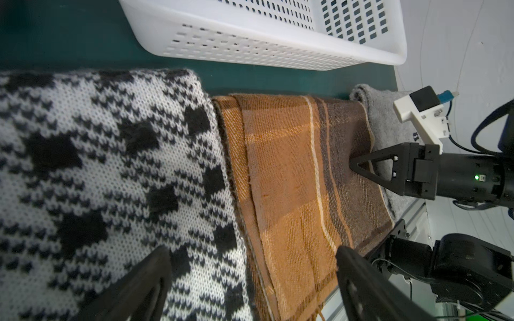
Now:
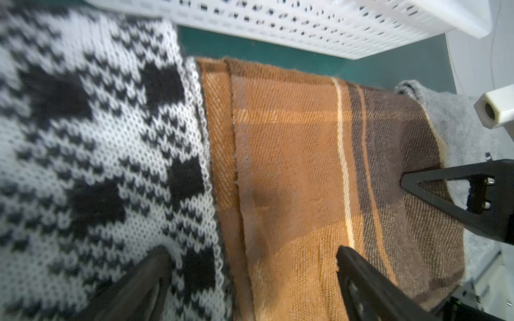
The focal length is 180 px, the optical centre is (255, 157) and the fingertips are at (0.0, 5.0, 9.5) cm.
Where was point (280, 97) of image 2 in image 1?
[273, 120]
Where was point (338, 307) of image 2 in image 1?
[315, 253]
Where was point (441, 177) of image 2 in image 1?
[369, 159]
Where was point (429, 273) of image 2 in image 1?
[372, 225]
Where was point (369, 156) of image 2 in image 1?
[331, 152]
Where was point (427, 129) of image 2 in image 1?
[365, 127]
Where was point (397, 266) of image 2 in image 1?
[350, 223]
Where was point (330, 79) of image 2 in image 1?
[304, 99]
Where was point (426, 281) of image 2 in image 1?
[369, 230]
